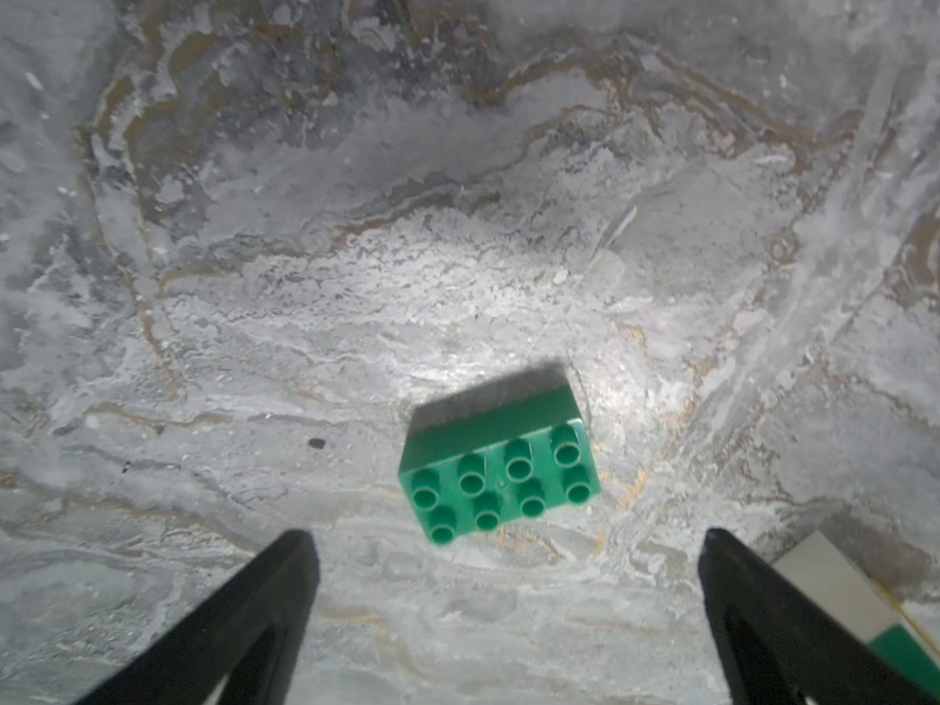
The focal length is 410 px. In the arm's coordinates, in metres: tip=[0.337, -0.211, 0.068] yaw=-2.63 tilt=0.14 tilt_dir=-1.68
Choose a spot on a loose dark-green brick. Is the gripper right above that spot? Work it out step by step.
Loose dark-green brick: at (500, 472)
Where the gripper would land: (498, 443)
Gap right in the picture ≈ 0.001 m
Gap up in the picture ≈ -0.011 m
Picture right, in the arm's axes = (cos(yaw), sin(yaw)) = (cos(-2.63), sin(-2.63)) = (-0.872, -0.490)
Picture up, in the arm's axes = (-sin(yaw), cos(yaw)) = (0.490, -0.872)
Move = gap right * picture right + gap up * picture up = 0.001 * (-0.872, -0.490) + (-0.011) * (0.490, -0.872) = (-0.006, 0.009) m
Goal = tip + move = (0.337, -0.211) + (-0.006, 0.009) = (0.331, -0.202) m
Length of the move = sqrt((-0.006)^2 + 0.009^2) = 0.011 m
Lined up (within 0.02 m)? 0.011 < 0.02, so yes
